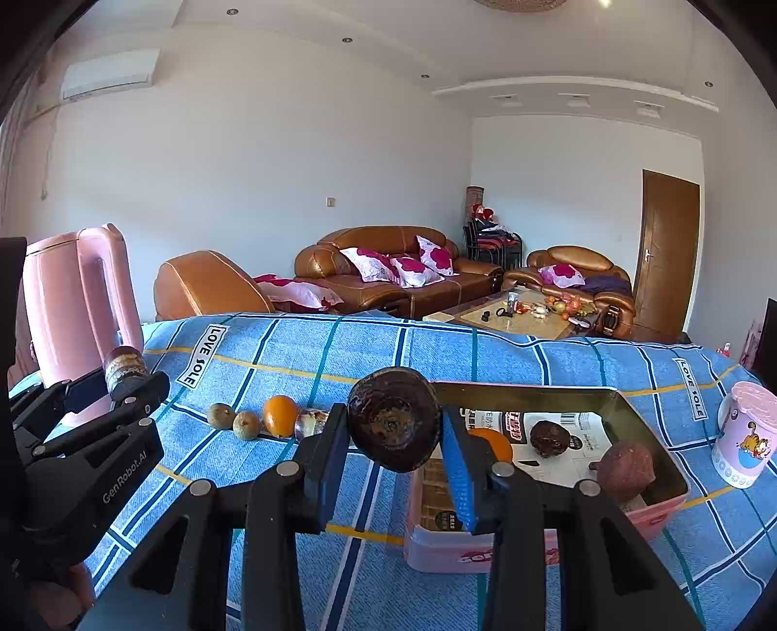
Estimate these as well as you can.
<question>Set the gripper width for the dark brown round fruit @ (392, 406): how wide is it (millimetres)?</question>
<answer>The dark brown round fruit @ (392, 406) has a width of 35 millimeters.</answer>
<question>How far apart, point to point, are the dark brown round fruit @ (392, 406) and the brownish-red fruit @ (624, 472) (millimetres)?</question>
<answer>From the dark brown round fruit @ (392, 406) to the brownish-red fruit @ (624, 472) it is 184 millimeters.</answer>
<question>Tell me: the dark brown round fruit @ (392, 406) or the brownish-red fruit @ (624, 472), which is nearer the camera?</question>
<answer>Between the dark brown round fruit @ (392, 406) and the brownish-red fruit @ (624, 472), the one more in the foreground is the dark brown round fruit.</answer>
